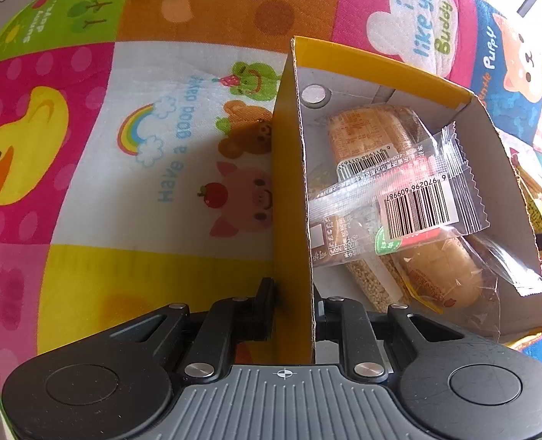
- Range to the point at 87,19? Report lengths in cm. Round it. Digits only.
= 18
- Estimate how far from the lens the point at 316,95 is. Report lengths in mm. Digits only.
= 189
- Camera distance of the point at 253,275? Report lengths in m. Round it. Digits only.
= 0.17
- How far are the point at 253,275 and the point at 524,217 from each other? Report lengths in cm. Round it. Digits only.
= 18
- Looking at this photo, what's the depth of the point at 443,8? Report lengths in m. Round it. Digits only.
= 0.23
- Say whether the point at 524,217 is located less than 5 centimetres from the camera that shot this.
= Nope.
